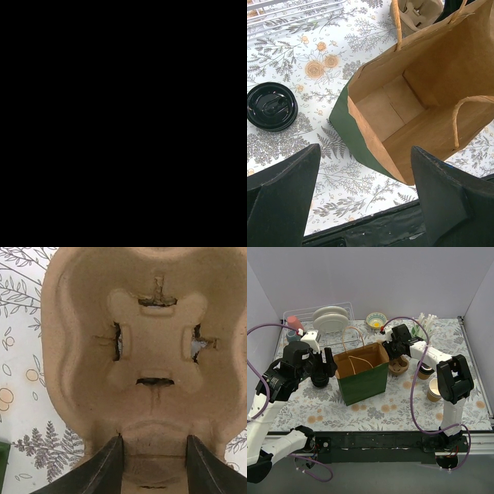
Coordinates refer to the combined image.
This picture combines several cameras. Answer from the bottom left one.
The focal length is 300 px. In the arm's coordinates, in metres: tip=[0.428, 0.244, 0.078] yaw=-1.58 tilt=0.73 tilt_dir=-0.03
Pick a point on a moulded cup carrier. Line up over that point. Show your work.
Moulded cup carrier: at (157, 312)
Going straight down, the gripper lands at: (155, 442)
Error right in the image ≈ 0.001 m
Error up in the image ≈ 0.068 m
Image right, in the arm's axes = (cos(yaw), sin(yaw)) = (cos(-1.58), sin(-1.58)) = (-0.009, -1.000)
Image up, in the arm's axes = (-sin(yaw), cos(yaw)) = (1.000, -0.009)
Move = error right × image right + error up × image up = 0.001 × (-0.009, -1.000) + 0.068 × (1.000, -0.009) = (0.068, -0.002) m
Target = tip + move = (0.428, 0.244) + (0.068, -0.002) = (0.496, 0.242) m
Length of the move = √(0.068² + (-0.002)²) = 0.068 m
Lined up before the move (within 0.02 m)? 0.068 ≥ 0.02, so no
